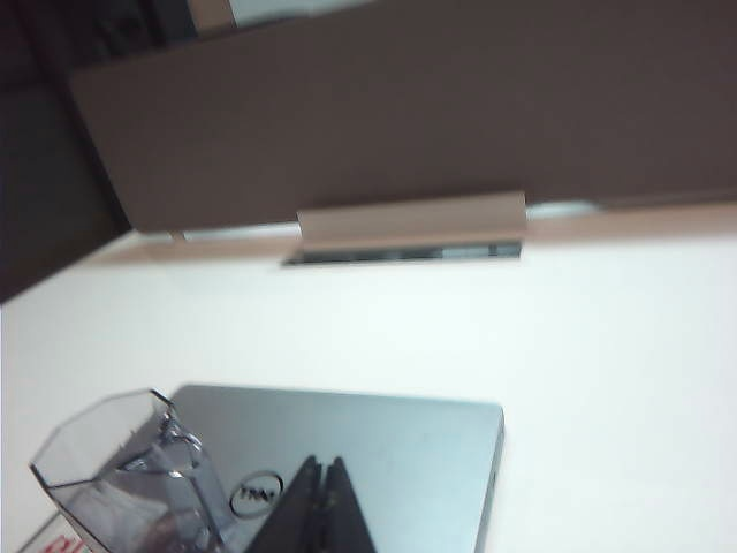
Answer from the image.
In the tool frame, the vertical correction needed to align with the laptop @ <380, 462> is 0.234 metres down.
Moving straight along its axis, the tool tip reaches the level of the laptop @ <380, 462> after 0.192 metres.
